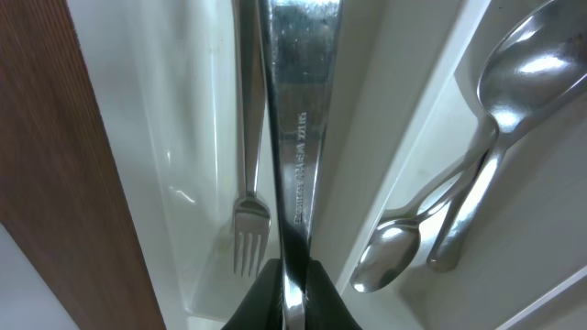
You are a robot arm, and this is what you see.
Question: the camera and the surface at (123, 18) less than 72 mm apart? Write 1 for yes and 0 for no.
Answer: 0

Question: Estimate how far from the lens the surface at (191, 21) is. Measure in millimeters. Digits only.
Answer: 131

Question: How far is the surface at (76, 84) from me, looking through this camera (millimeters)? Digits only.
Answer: 168

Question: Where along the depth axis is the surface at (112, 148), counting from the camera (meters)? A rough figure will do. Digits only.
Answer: 0.13

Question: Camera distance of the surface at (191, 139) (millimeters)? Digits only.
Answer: 158

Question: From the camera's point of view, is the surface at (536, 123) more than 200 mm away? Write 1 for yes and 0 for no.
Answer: 0

